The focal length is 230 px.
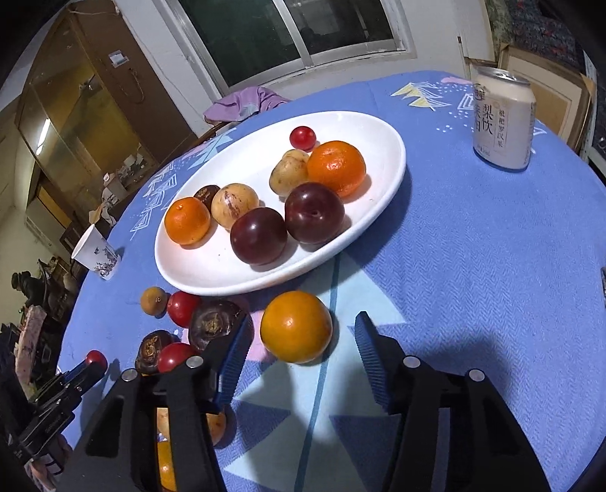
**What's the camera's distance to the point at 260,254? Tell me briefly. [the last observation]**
Estimated at 148 mm.

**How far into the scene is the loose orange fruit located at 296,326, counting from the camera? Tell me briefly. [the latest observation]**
104 mm from the camera.

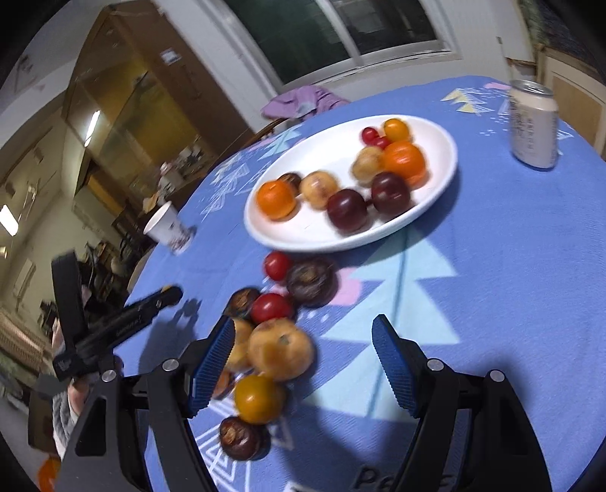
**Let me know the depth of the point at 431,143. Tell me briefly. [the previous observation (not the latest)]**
201 mm, roughly.

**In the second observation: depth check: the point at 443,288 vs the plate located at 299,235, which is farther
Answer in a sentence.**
The farther one is the plate located at 299,235.

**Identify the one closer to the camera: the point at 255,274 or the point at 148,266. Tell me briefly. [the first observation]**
Closer: the point at 255,274

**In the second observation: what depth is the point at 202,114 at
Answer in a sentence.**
It's roughly 1021 mm from the lens.

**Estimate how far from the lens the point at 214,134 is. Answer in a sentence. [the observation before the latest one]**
Its depth is about 1001 mm.

